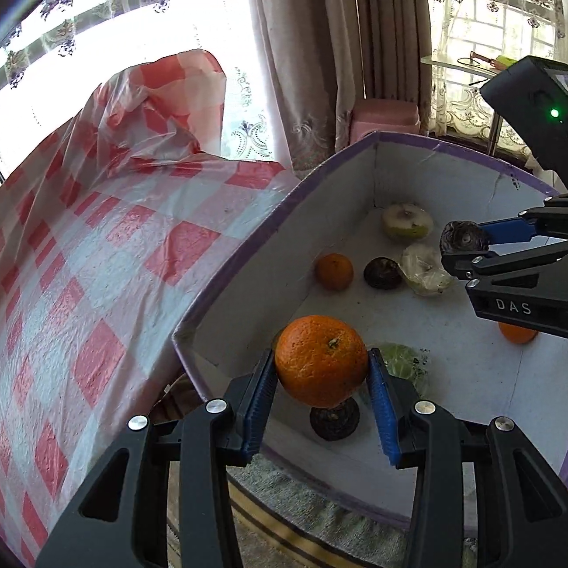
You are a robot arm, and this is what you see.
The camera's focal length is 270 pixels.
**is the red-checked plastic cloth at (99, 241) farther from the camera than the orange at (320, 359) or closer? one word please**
farther

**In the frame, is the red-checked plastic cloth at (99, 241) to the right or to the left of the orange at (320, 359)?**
left

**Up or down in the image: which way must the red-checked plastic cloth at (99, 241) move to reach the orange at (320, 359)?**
down

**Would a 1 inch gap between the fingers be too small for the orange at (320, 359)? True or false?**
true

